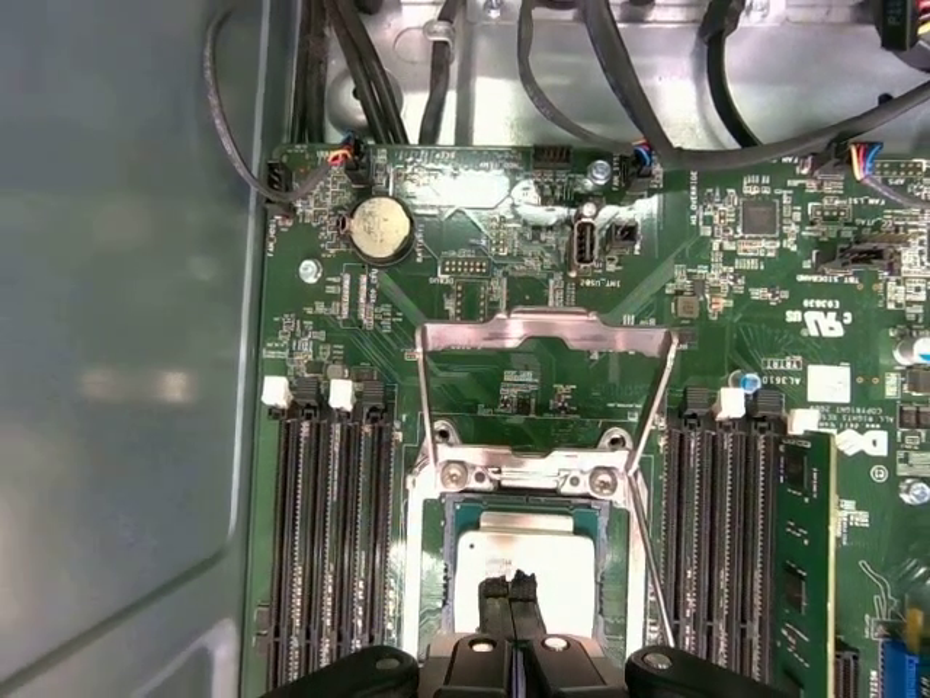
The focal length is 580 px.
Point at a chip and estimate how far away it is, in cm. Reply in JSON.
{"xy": [760, 211], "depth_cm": 18.5}
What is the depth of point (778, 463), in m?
0.174
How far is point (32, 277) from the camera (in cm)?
10.2
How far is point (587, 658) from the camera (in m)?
0.101
